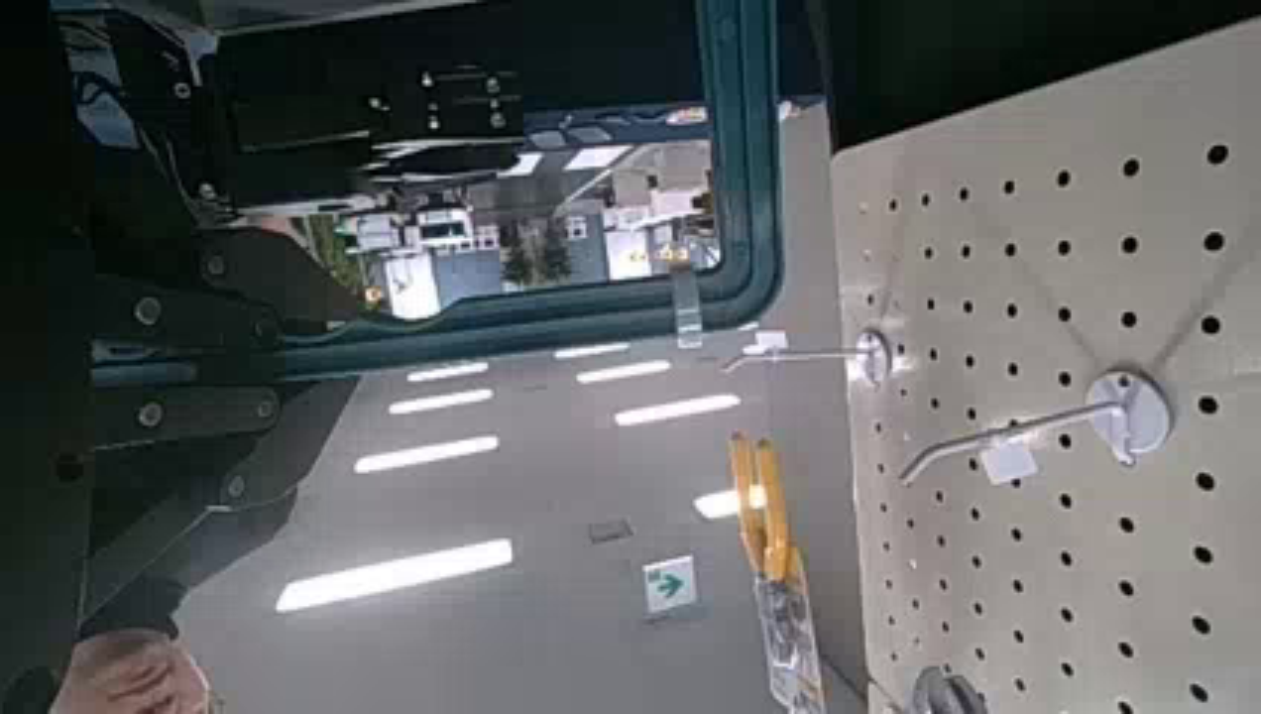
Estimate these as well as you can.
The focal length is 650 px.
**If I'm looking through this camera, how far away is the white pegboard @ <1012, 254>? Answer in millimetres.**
300

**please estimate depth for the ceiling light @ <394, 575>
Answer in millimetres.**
3356

